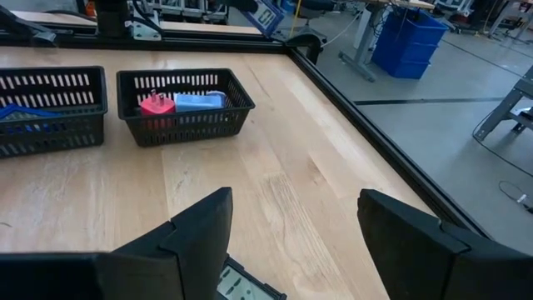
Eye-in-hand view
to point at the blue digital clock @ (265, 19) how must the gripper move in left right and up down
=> 1.5 centimeters left, 9.5 centimeters up
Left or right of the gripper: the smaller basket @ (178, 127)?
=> Left
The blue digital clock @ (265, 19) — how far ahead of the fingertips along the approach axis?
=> About 29.7 centimeters
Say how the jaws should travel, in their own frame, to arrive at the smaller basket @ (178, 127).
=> 11.6 centimeters left, 2.9 centimeters down, 20.9 centimeters forward
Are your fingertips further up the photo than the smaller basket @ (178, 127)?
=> No
